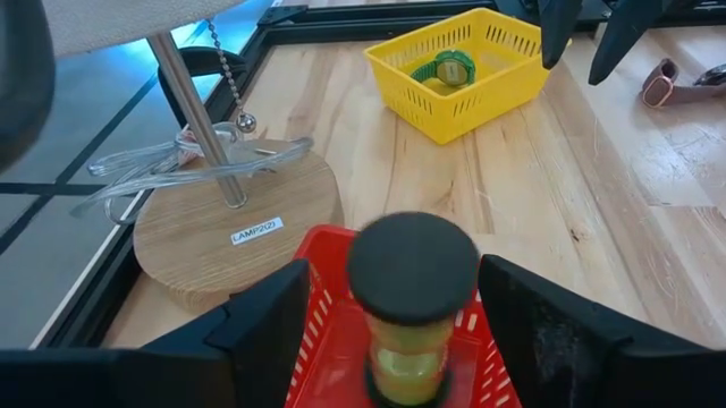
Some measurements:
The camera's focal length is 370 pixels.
When rendering a z-buffer whose values increase with distance from the camera, which has the larger value, the brown-strapped watch or the black round disc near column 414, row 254? Answer: the brown-strapped watch
If paper is unrolled rightward across the image from beyond both, which of the black round disc or the brown-strapped watch vanishes under it second? Answer: the brown-strapped watch
Suppose a radar at the camera lens pinged once. Would the echo off the brown-strapped watch arrive before the echo off the black round disc? Answer: no
If the black round disc were pushed straight toward the brown-strapped watch, which way would it move from the camera's view, left or right? Answer: right
